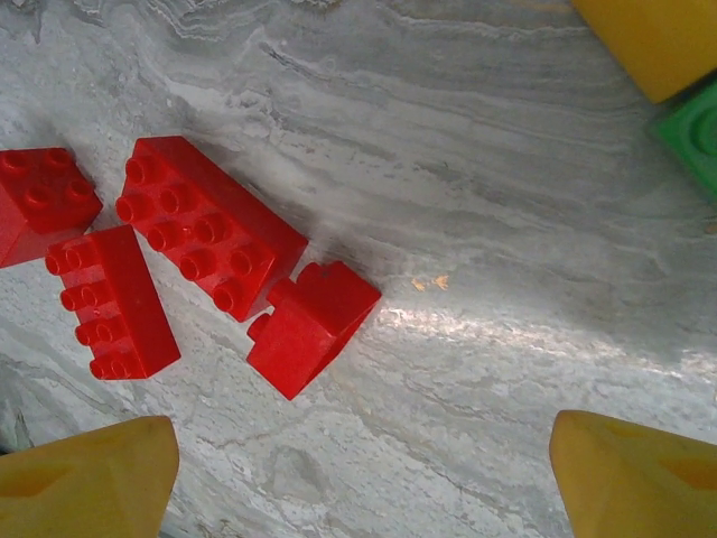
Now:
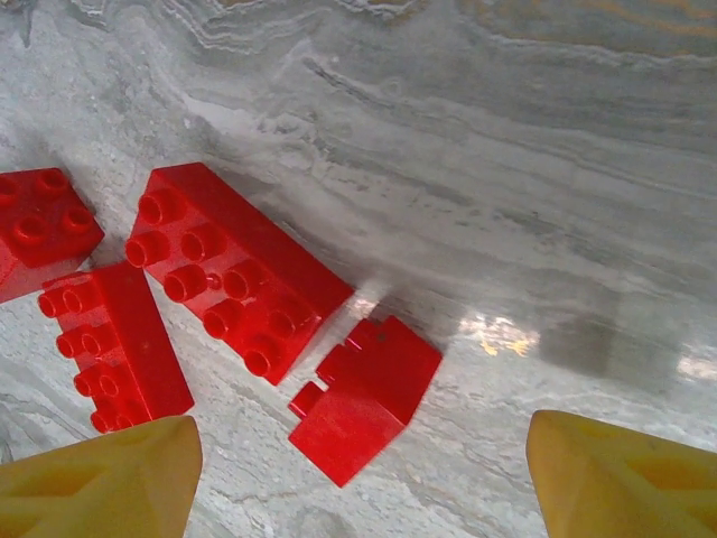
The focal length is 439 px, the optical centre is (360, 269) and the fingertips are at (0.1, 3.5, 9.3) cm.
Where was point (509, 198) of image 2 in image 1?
[424, 152]
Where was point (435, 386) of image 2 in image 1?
[377, 322]
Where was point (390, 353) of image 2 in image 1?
[330, 286]
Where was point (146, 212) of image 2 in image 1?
[132, 174]
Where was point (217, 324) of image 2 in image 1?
[191, 268]
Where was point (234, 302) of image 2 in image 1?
[204, 248]
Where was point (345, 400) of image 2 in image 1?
[289, 321]
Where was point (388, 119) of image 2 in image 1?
[327, 90]
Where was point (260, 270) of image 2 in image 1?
[225, 220]
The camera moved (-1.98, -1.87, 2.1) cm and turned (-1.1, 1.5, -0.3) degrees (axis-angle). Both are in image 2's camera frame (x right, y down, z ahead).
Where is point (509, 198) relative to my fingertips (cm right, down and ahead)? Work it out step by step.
Match in image 1: (424, 152)
Lens distortion: small
With the camera's turn undone = (424, 152) rotated by (1.1, -1.5, 0.3) degrees = (413, 144)
Disparity in x = 413 - 509 = -96 px
Pixels from centre = 413 - 360 = 53 px
Depth = (focal length × move right - pixels from centre × move ahead) / disparity = (439 × (-1.98) - 53 × 2.1) / (-96) = (-869.22 - 111.3) / (-96) = -980.52 / (-96) = 10.2 cm
Right of the camera = (x - centre x) × depth / focal length = (509 - 360) × 10.2 / 439 = 3.5 cm
Down from the camera = (y - centre y) × depth / focal length = (198 - 269) × 10.2 / 439 = -1.6 cm
From the fingertips = (right, down, depth) - fingertips = (3.5, -1.6, 10.2) - (0.1, 3.5, 9.3) = (3.4, -5.1, 0.9) cm
Between the fingers? no
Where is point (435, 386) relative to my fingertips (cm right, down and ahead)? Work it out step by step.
Match in image 1: (377, 322)
Lens distortion: small
With the camera's turn undone = (377, 322) rotated by (1.1, -1.5, 0.3) degrees = (365, 313)
Disparity in y = 313 - 386 = -73 px
Pixels from centre = 313 - 269 = 44 px
Depth = (focal length × move down - pixels from centre × move ahead) / disparity = (439 × (-1.87) - 44 × 2.1) / (-73) = (-820.93 - 92.4) / (-73) = -913.33 / (-73) = 12.5 cm
Right of the camera = (x - centre x) × depth / focal length = (435 - 360) × 12.5 / 439 = 2.1 cm
Down from the camera = (y - centre y) × depth / focal length = (386 - 269) × 12.5 / 439 = 3.3 cm
From the fingertips = (right, down, depth) - fingertips = (2.1, 3.3, 12.5) - (0.1, 3.5, 9.3) = (2.0, -0.2, 3.2) cm
Between the fingers? no
